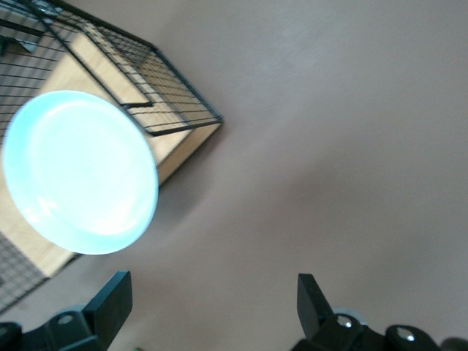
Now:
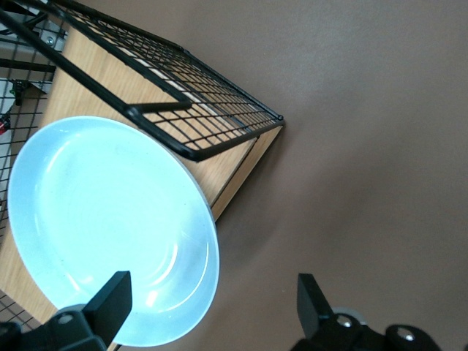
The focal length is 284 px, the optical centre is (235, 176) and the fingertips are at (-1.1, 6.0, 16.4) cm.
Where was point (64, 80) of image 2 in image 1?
[69, 62]
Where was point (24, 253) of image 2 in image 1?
[9, 178]
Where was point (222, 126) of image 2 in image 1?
[173, 119]
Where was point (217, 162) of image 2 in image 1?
[166, 139]
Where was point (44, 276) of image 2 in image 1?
[22, 197]
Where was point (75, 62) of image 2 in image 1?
[81, 53]
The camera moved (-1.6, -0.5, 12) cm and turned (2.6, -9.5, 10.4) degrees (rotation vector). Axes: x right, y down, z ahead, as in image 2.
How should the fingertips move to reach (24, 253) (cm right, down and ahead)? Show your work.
Match in image 1: (9, 178)
Lens distortion: small
Corrected for the turn = (9, 178) rotated by (-2.6, 9.5, -10.4) degrees = (81, 223)
Disparity in x = 81 - 24 = 57 px
Pixels from centre = 81 - 235 = -154 px
Depth = (focal length * move right - pixels from centre * move ahead) / disparity = (284 * (-1.6) - (-154) * 12) / 57 = (-454.4 - (-1848)) / 57 = 1393.6 / 57 = 24.4 cm
Right of the camera: about -18.4 cm
Down from the camera: about 6.6 cm
From the fingertips = (right, down, depth) - fingertips = (-18.4, 6.6, 24.4) - (-1.1, 6.0, 16.4) = (-17.3, 0.6, 8.0) cm
Between the fingers? no
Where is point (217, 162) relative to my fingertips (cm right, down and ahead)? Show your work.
Match in image 1: (166, 139)
Lens distortion: small
Corrected for the turn = (166, 139) rotated by (-2.6, 9.5, -10.4) degrees = (210, 161)
Disparity in x = 210 - 217 = -7 px, too small to triangulate
Depth: about 19.5 cm
Right of the camera = (x - centre x) * depth / focal length = (217 - 235) * 19.5 / 284 = -1.2 cm
Down from the camera = (y - centre y) * depth / focal length = (162 - 176) * 19.5 / 284 = -1.0 cm
From the fingertips = (right, down, depth) - fingertips = (-1.2, -1.0, 19.5) - (-1.1, 6.0, 16.4) = (-0.1, -7.0, 3.1) cm
Between the fingers? no
